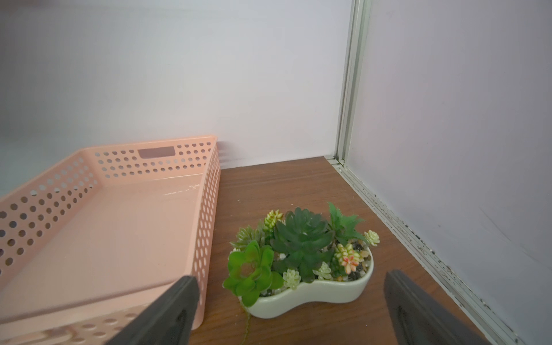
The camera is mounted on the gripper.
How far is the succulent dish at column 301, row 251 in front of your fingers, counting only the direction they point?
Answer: That'd be 0.076m.
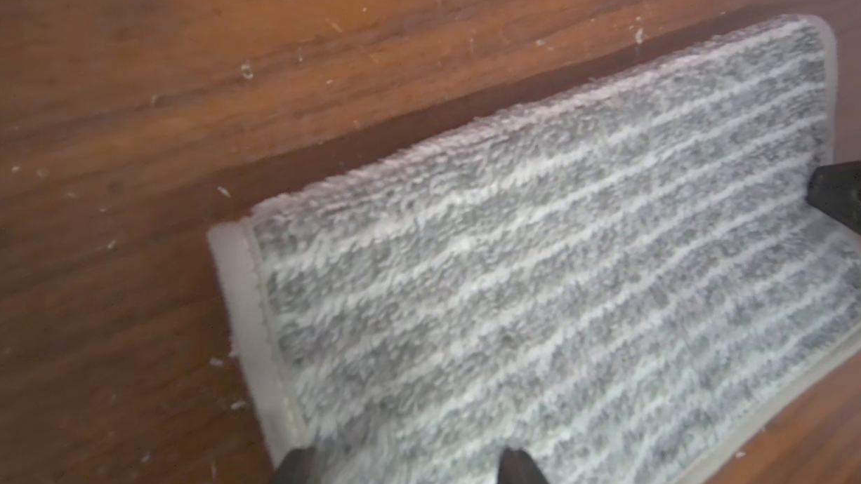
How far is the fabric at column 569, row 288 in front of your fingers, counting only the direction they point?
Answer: That'd be 0.050m.
